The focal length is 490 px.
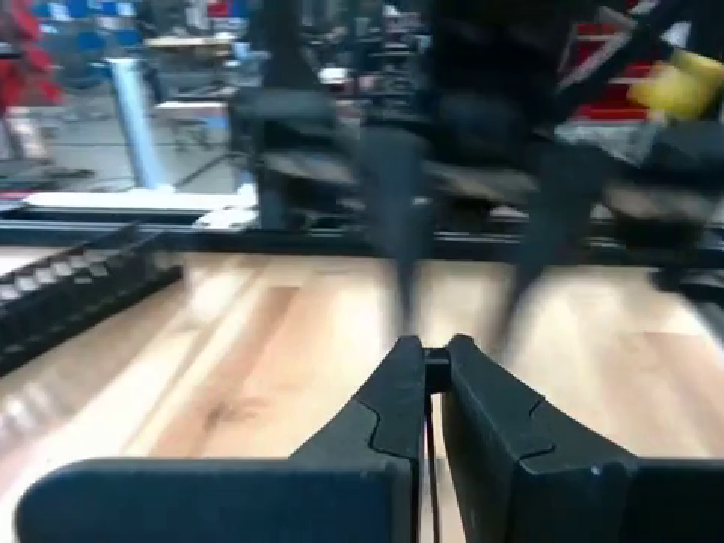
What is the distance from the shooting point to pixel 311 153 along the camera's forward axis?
20.3 centimetres

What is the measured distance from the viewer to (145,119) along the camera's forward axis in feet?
11.193

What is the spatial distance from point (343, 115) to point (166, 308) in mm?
274

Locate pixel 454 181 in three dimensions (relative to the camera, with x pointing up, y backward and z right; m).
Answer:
(0.036, -0.193, 0.037)

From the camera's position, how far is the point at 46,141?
3.967m

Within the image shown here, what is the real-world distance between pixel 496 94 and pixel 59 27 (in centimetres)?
464.5

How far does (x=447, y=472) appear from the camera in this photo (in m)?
0.244

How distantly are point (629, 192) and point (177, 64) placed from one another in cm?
432.6

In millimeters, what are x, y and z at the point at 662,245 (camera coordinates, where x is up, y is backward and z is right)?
(11, -194, 124)

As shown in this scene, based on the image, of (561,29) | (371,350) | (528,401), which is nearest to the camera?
(528,401)

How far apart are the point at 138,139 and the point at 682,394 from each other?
3.718 metres

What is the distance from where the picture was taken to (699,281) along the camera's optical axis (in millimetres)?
393

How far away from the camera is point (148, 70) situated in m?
3.922

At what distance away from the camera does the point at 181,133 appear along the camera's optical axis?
158.39 inches

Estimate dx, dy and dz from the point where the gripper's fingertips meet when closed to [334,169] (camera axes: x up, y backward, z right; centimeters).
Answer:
(6.3, -9.7, -2.7)

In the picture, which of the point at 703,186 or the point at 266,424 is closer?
the point at 703,186

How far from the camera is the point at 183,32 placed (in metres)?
3.870

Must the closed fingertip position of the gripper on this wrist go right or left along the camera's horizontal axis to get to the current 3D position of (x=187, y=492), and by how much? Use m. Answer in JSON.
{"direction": "left", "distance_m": 0.028}

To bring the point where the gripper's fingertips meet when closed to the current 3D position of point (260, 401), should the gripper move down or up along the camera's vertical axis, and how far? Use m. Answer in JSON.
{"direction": "down", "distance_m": 0.059}

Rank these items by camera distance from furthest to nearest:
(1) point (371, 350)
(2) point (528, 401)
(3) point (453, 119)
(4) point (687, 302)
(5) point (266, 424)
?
1. (4) point (687, 302)
2. (1) point (371, 350)
3. (5) point (266, 424)
4. (3) point (453, 119)
5. (2) point (528, 401)

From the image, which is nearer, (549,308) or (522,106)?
(522,106)

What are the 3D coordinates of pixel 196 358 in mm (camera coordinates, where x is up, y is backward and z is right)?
(-60, -343, -114)

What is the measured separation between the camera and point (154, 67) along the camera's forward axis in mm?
3917

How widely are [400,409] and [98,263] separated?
1.227 feet

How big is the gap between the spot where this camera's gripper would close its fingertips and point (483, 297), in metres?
0.302

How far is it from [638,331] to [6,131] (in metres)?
4.440

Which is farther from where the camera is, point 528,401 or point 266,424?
point 266,424
